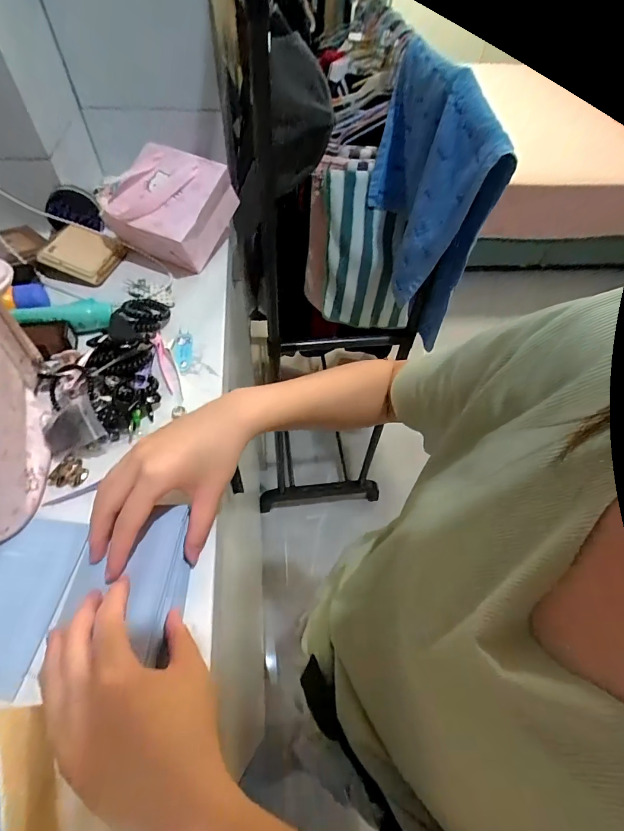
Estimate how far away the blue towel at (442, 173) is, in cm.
68.1
